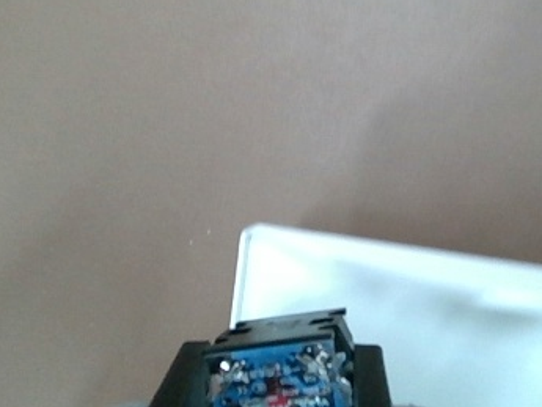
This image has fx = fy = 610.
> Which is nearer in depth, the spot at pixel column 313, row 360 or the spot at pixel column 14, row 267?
The spot at pixel column 313, row 360
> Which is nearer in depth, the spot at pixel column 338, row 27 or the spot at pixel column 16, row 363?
The spot at pixel column 338, row 27
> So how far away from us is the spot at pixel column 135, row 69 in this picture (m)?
~0.326 m
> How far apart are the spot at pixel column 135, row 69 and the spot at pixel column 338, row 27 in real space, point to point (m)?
~0.110 m
